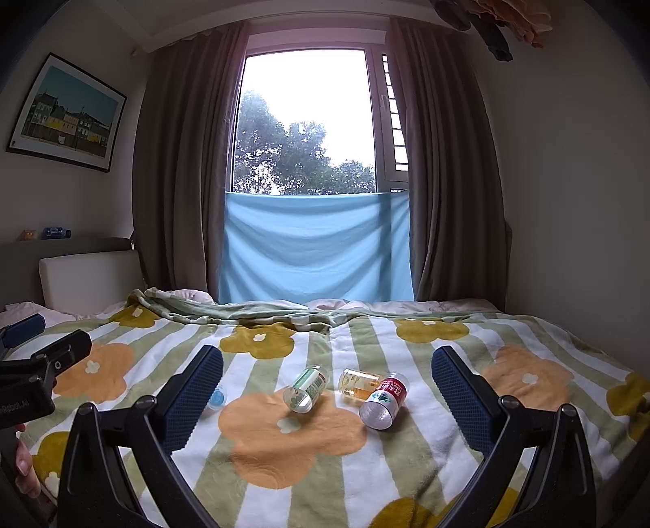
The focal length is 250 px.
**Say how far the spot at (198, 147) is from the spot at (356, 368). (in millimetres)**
1270 millimetres

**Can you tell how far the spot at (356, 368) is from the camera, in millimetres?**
603 millimetres

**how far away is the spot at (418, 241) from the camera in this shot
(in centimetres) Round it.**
130 centimetres

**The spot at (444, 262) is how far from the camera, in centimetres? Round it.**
132 centimetres

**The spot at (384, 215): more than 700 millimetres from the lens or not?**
yes

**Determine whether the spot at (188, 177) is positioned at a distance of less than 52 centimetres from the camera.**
no

